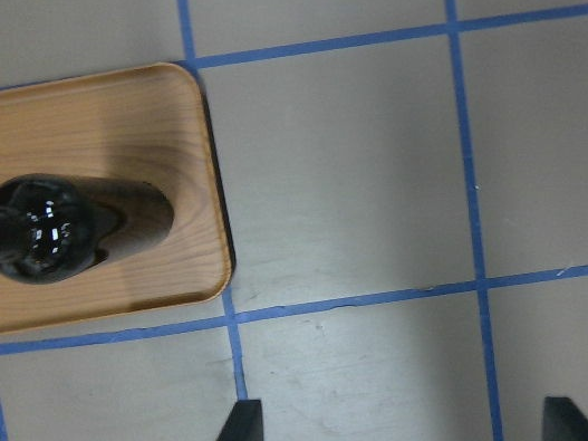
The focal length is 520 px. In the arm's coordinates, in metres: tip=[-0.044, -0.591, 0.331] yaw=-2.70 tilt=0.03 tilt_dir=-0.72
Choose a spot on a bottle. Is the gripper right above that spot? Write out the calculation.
Bottle: at (65, 224)
Going straight down, the gripper lands at: (377, 262)
Error right in the picture: about -0.195 m
Error up in the picture: about 0.050 m
Picture right, in the arm's axes = (cos(yaw), sin(yaw)) = (cos(-2.70), sin(-2.70)) = (-0.904, -0.427)
Picture up, in the arm's axes = (-sin(yaw), cos(yaw)) = (0.427, -0.904)
Move = error right * picture right + error up * picture up = -0.195 * (-0.904, -0.427) + 0.050 * (0.427, -0.904) = (0.198, 0.038) m
Target = tip + move = (-0.044, -0.591) + (0.198, 0.038) = (0.154, -0.553) m
Distance to move = sqrt(0.198^2 + 0.038^2) = 0.202 m
Lined up (within 0.02 m)? 0.202 >= 0.02, so no
